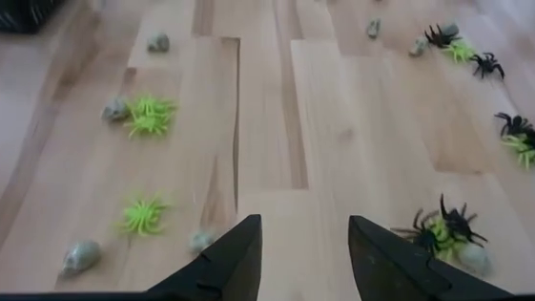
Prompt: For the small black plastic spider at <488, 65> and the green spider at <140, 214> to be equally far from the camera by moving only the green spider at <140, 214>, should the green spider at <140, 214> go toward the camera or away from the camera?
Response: away from the camera

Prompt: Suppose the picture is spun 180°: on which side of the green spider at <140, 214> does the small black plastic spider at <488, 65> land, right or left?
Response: left

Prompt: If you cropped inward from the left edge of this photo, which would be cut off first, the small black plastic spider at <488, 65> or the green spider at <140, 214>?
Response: the green spider

